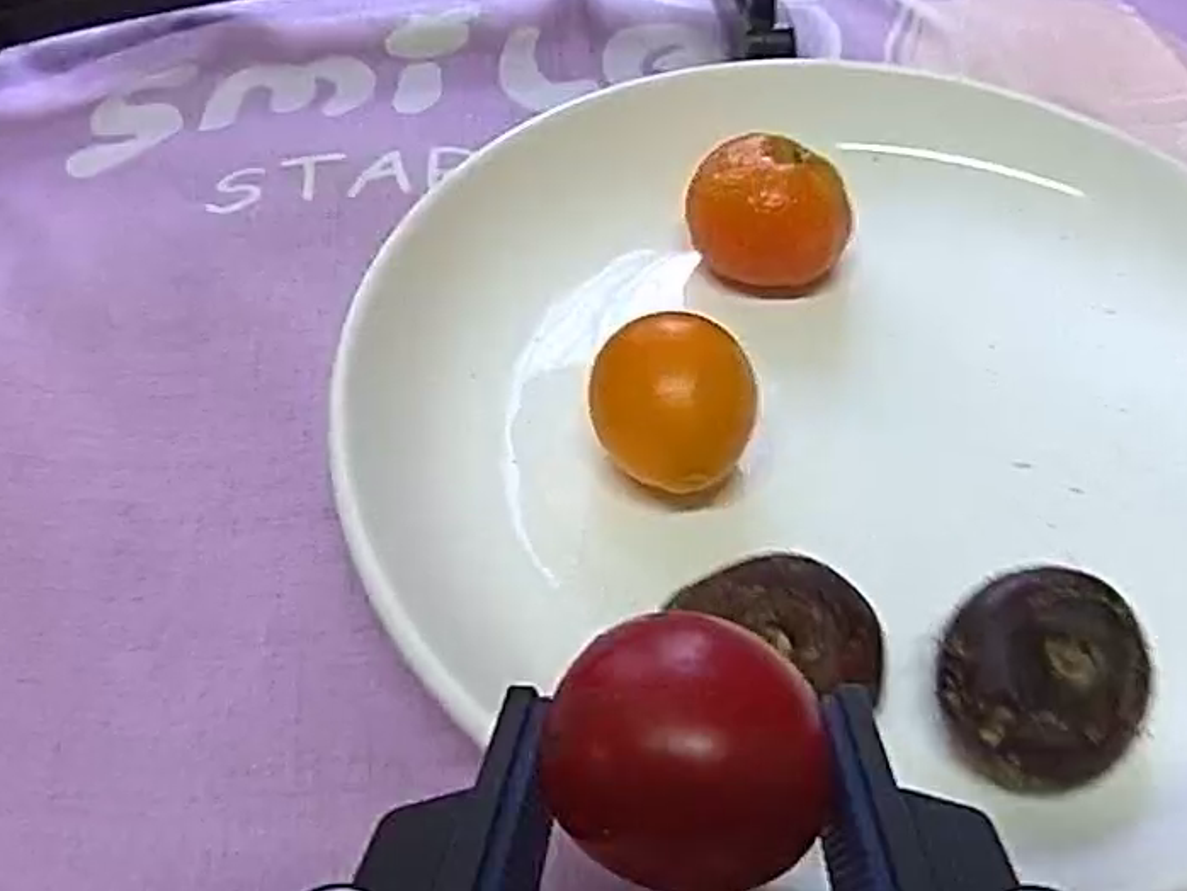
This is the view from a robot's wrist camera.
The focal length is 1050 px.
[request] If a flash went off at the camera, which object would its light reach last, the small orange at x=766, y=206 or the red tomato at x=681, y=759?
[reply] The small orange
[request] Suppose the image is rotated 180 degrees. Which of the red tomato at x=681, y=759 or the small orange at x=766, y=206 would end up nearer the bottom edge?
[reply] The small orange
